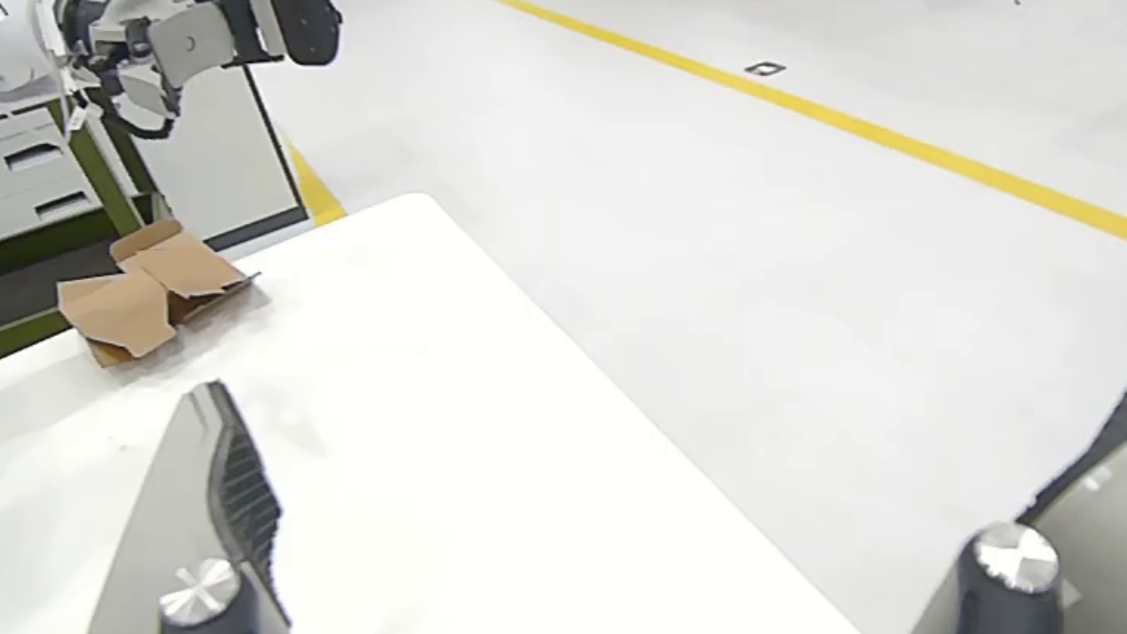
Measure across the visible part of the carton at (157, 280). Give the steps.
Real span ≈ 13.8 cm
Opposite edges: (82, 334), (205, 246)
Span in the image = sqrt((205 - 82)^2 + (334 - 246)^2) = 151 px
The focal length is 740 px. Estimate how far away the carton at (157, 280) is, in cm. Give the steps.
Distance = focal length * real span / span in the image = 740 * 13.8 / 151 = 67.6 cm
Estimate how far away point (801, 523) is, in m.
1.173
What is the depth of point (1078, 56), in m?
2.623
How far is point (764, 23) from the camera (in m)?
3.145
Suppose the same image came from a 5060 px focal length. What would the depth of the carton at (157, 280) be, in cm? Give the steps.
Distance = focal length * real span / span in the image = 5060 * 13.8 / 151 = 462.4 cm
